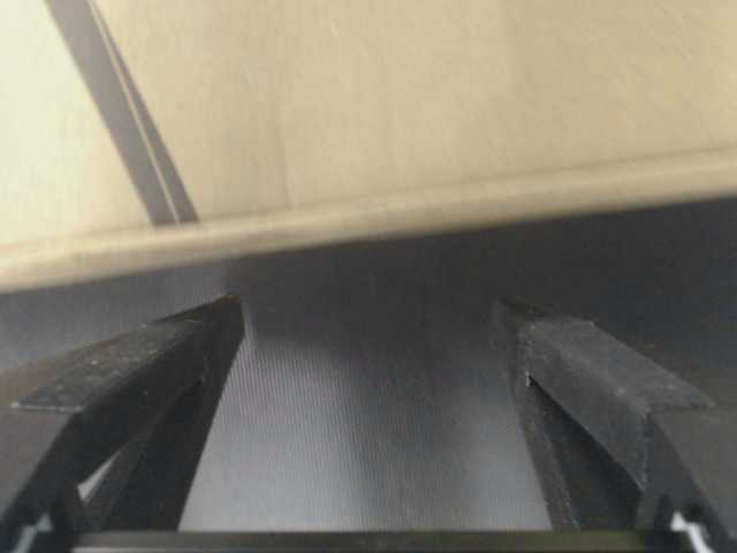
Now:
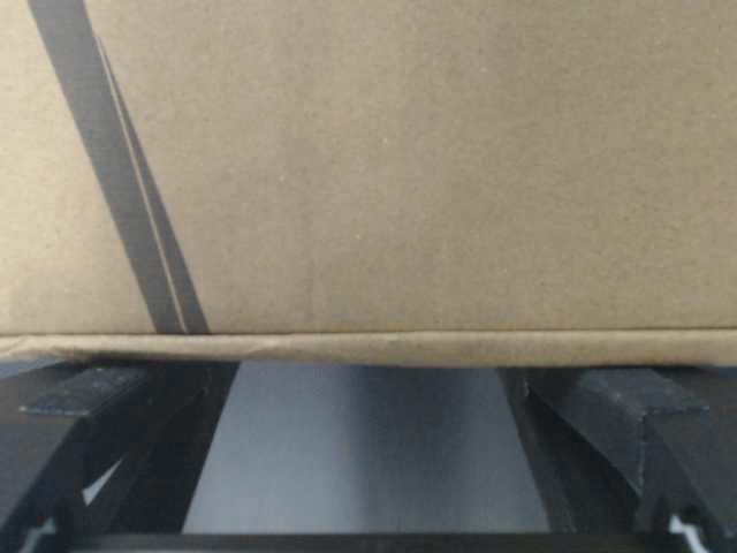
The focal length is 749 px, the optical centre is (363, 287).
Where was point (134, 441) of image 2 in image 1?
on the gripper
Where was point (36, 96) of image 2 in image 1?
out of view
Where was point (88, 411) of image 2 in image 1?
on the gripper
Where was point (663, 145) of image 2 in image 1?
out of view
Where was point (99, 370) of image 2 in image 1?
on the gripper
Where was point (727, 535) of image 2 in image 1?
on the gripper
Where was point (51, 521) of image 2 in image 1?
on the gripper
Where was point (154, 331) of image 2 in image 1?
moved
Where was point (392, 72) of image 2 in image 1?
out of view
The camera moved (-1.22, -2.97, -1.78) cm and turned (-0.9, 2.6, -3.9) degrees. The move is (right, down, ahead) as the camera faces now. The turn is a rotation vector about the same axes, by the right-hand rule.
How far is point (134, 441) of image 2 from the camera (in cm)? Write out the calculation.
Same point in image 1: it moves with the camera, so can't triangulate
Estimated depth: about 10.3 cm
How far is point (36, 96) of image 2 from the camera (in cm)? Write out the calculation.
Same point in image 1: out of view, so can't triangulate
Estimated depth: about 9.2 cm
